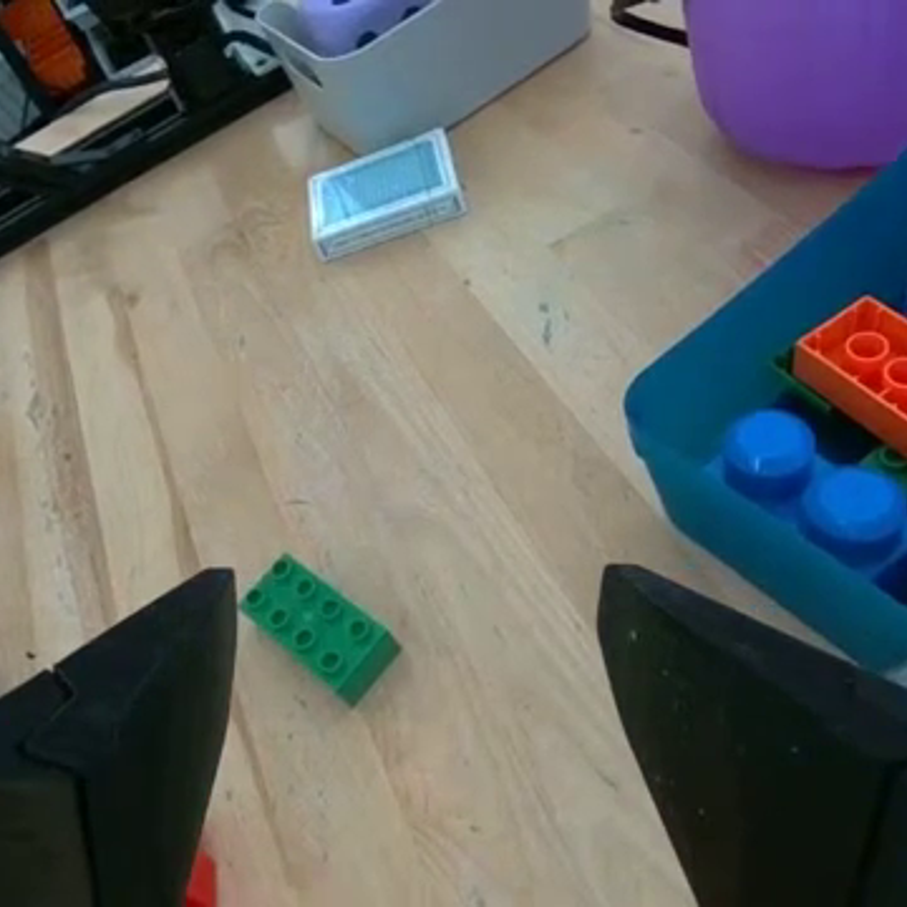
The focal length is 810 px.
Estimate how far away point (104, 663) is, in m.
0.074
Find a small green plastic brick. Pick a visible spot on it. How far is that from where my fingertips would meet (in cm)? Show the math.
Where the fingertips would meet: at (415, 597), depth: about 10.9 cm
Small green plastic brick: at (328, 633), depth: about 32.3 cm
Ahead = object depth - fingertip depth = 32.3 - 10.9 = 21.4 cm
Right of the fingertips: about -1.4 cm
Down from the fingertips: about 5.1 cm
Total distance = sqrt(ahead^2 + right^2 + down^2) = sqrt(21.4^2 + (-1.4)^2 + 5.1^2) = 22.0 cm
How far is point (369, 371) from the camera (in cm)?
42.7
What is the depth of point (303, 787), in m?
0.309
